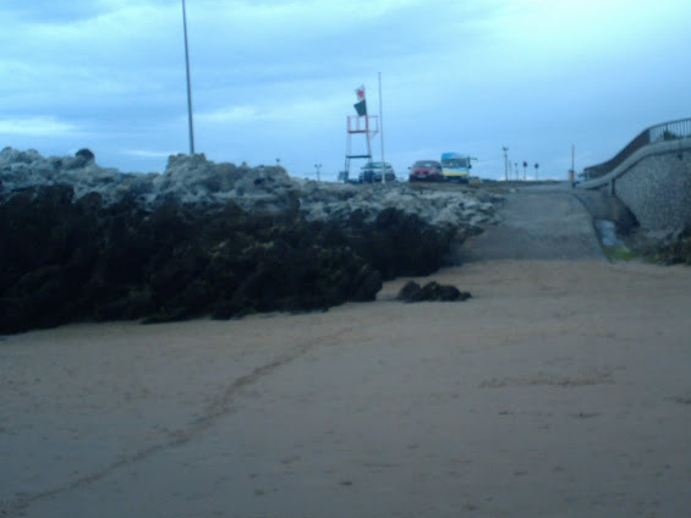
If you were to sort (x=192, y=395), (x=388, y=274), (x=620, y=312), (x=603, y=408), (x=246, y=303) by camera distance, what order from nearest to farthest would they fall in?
(x=603, y=408)
(x=192, y=395)
(x=620, y=312)
(x=246, y=303)
(x=388, y=274)

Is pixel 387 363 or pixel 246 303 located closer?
pixel 387 363

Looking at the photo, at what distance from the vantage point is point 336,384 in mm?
9579

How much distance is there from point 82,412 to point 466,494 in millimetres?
4888

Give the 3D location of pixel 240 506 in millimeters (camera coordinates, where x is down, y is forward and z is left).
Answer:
(1665, 5793, 707)

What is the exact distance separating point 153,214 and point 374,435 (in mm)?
13565

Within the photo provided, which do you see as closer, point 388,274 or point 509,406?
point 509,406

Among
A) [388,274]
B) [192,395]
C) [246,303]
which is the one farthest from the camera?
[388,274]

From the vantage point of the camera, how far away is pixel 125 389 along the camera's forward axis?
33.4 ft

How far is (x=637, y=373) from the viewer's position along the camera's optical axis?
9.05 metres

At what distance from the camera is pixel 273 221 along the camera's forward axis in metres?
20.8

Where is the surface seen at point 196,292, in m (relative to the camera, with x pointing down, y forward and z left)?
(0.68, 17.33, 3.03)

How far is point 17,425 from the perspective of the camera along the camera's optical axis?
8588 millimetres

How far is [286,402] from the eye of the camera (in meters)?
8.86

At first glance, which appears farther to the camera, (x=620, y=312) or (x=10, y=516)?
(x=620, y=312)

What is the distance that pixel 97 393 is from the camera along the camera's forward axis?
10001mm

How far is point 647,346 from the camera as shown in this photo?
10.6 metres

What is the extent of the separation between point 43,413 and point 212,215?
39.6 ft

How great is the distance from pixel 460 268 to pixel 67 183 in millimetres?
11289

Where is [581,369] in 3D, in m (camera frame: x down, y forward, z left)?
(1.22, 9.37, -2.61)

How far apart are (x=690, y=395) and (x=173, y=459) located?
4.77 metres

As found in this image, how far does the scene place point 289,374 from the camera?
410 inches

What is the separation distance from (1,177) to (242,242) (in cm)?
783
